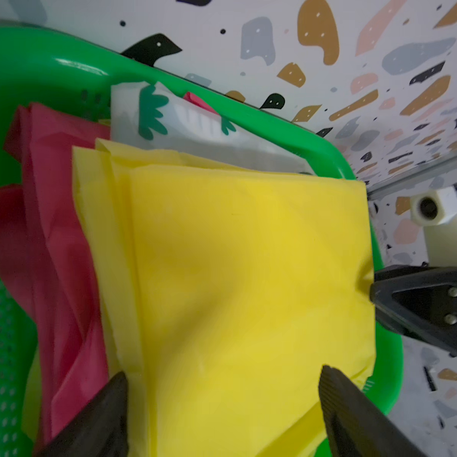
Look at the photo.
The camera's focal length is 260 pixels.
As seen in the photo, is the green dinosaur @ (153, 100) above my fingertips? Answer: Yes.
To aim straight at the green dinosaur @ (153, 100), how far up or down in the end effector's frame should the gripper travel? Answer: 8.6 centimetres up.
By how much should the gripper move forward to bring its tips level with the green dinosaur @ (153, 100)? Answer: Approximately 9.2 centimetres.
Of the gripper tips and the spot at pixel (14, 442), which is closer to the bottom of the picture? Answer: The spot at pixel (14, 442).
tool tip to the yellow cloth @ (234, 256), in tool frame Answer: 0.2 centimetres to the right, 1.9 centimetres up, 5.2 centimetres forward.
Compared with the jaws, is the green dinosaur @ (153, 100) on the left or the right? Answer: Left.
